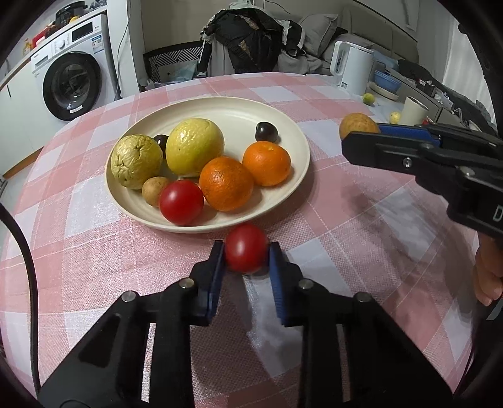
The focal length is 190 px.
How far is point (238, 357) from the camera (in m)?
0.09
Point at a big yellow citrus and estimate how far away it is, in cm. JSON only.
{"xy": [195, 146], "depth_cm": 13.7}
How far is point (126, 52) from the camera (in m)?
0.73
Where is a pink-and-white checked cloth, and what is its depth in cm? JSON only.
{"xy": [362, 251], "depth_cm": 13.1}
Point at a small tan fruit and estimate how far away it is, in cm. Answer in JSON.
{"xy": [155, 191], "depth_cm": 13.1}
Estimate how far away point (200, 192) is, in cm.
13.1
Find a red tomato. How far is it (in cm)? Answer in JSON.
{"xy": [181, 202], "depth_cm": 12.1}
